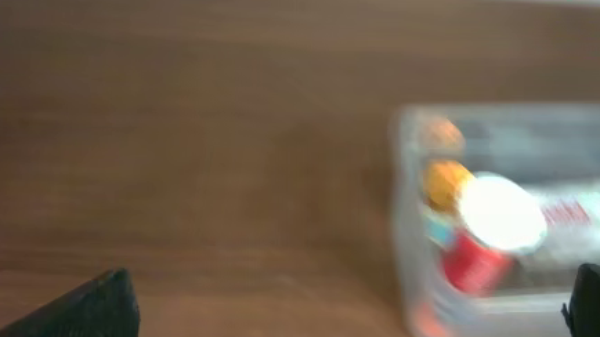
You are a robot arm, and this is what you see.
**I need the width of the white cap located at (502, 218).**
1.6 inches

**I want to know how far the container located at (539, 144) is from the camera.**
12.6 inches

